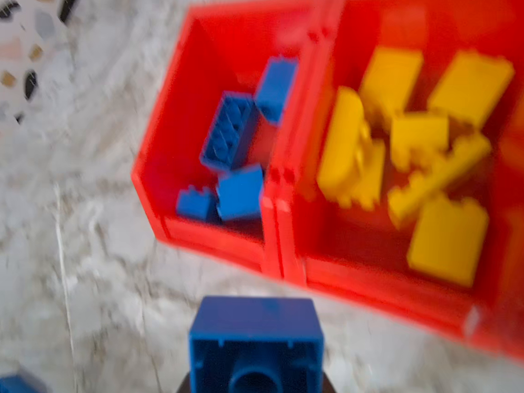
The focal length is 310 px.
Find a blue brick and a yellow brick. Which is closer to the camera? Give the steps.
Blue brick: at (254, 338), depth ≈ 6.9 cm
Yellow brick: at (471, 86), depth ≈ 19.0 cm
Depths: 6.9 < 19.0
Closer to the camera: blue brick
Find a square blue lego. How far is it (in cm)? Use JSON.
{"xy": [273, 92], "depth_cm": 25.1}
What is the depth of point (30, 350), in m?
0.34
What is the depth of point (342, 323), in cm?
21.8
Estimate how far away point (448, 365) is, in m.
0.19
